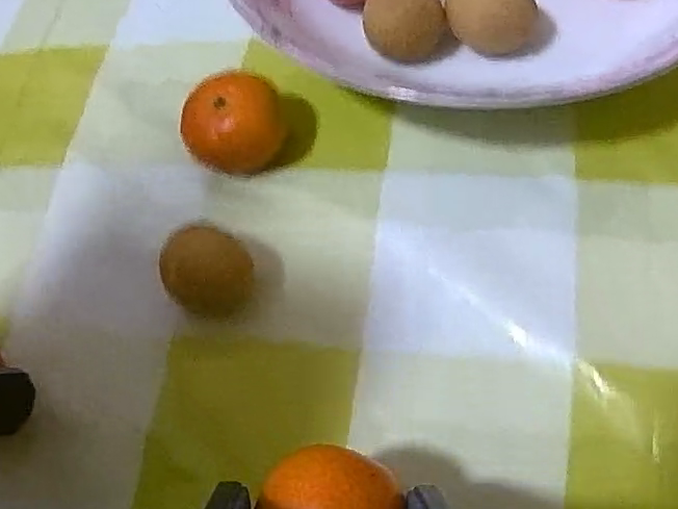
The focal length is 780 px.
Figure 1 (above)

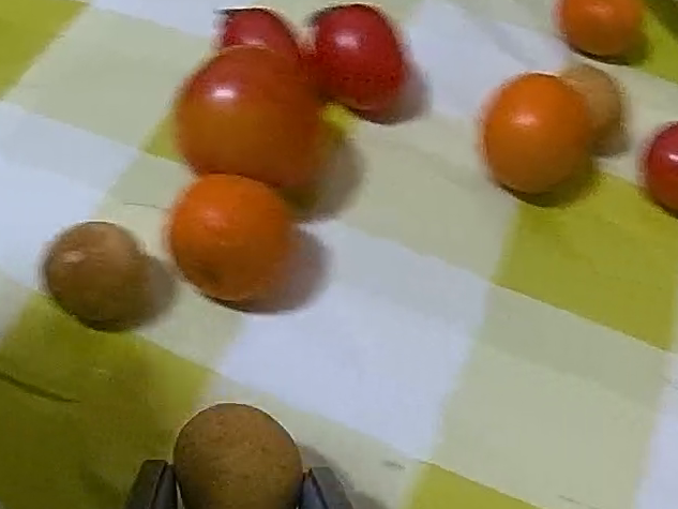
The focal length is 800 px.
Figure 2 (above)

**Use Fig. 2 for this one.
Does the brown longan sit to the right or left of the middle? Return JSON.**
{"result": "left"}

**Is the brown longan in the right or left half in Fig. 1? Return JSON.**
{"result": "left"}

